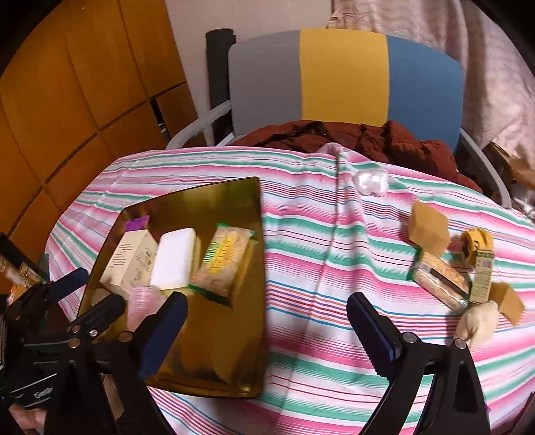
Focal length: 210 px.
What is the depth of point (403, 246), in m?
0.246
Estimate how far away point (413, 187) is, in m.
0.313
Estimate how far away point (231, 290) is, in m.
0.234
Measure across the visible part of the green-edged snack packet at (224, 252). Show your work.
Real size ≈ 10.1 cm
Endpoints: (208, 299), (233, 226)
Apparent size = √((233 - 208)² + (299 - 226)²) = 77 px
